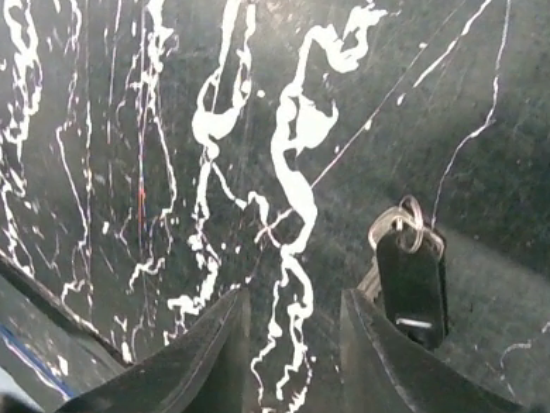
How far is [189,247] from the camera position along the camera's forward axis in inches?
10.28

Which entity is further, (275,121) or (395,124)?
(275,121)

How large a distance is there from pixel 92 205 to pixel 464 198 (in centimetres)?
20.5

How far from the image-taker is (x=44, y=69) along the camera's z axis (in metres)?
0.28

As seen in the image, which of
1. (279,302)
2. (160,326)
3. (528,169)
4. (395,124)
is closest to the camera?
(528,169)

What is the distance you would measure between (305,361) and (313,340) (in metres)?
0.01

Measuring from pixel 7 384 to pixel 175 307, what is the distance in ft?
1.02

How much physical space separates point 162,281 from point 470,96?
18.6cm

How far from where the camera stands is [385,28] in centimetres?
16.3

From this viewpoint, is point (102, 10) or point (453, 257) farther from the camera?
point (102, 10)

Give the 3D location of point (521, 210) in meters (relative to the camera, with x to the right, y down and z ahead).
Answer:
(0.071, 0.001, 0.157)

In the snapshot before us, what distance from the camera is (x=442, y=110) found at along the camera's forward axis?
0.16 meters

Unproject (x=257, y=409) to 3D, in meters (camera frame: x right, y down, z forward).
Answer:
(-0.009, 0.103, 0.277)

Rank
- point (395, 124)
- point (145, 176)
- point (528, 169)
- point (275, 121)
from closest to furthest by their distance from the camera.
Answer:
point (528, 169)
point (395, 124)
point (275, 121)
point (145, 176)

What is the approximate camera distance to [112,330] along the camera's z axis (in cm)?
34.2

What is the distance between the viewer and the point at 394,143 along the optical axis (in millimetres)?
175

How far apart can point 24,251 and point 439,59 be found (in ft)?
1.03

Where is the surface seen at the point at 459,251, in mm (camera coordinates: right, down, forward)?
(59, 14, 174)

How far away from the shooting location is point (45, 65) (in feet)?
0.91

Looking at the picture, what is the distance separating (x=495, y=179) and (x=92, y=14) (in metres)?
0.18

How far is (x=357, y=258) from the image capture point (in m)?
0.20

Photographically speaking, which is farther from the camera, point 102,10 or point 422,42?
point 102,10

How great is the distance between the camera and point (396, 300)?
0.19 meters
